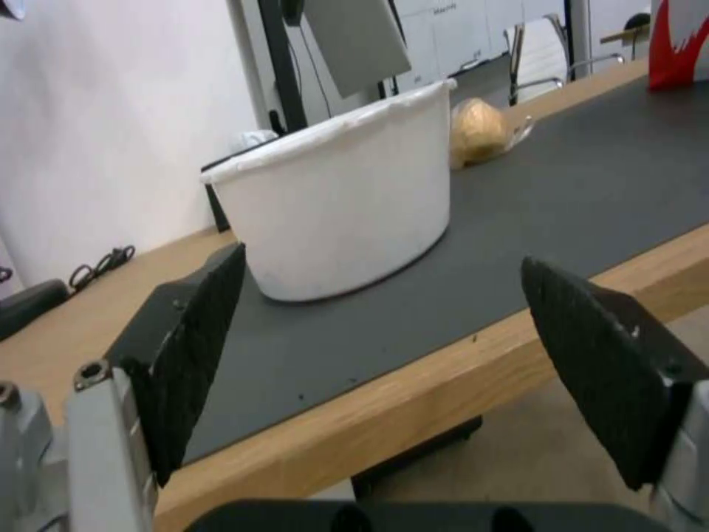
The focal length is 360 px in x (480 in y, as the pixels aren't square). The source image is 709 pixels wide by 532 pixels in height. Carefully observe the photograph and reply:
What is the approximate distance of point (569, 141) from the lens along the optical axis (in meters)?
0.428

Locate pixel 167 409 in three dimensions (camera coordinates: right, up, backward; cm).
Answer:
(-4.3, -2.5, -8.1)

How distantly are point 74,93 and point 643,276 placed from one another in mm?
901

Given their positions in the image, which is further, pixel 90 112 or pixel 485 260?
pixel 90 112

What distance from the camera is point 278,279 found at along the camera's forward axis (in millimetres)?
275

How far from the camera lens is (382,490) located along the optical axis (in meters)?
1.107

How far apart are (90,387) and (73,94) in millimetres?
839

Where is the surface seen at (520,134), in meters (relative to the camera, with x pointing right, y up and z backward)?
(0.231, 0.136, -0.496)

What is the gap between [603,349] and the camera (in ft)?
0.284

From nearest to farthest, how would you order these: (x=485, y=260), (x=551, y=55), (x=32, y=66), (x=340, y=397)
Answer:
(x=340, y=397)
(x=485, y=260)
(x=32, y=66)
(x=551, y=55)

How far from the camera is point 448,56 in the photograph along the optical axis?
286.5cm

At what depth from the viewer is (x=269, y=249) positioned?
10.33 inches

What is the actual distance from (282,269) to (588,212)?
0.228m

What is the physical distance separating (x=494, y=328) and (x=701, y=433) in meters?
0.124

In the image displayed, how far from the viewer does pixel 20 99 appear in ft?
2.229

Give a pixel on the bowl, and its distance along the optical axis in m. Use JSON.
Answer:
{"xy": [340, 214], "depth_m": 0.241}

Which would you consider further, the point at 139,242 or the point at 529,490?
the point at 529,490

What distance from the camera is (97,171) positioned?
2.380ft
